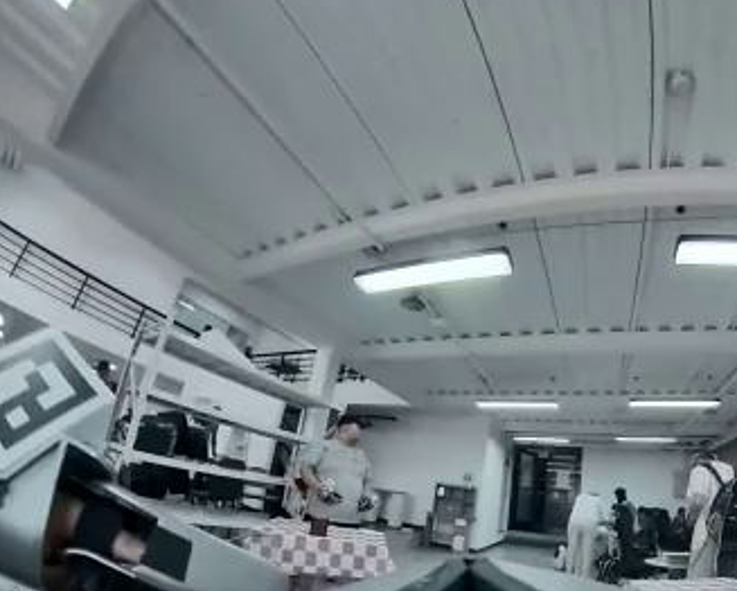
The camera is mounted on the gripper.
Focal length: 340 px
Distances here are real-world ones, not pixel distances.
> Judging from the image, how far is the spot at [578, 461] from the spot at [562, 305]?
392 cm
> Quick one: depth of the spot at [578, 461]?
478 cm
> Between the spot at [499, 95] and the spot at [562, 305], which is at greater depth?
the spot at [562, 305]
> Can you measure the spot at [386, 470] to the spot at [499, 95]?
615 cm
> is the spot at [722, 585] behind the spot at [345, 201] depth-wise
no
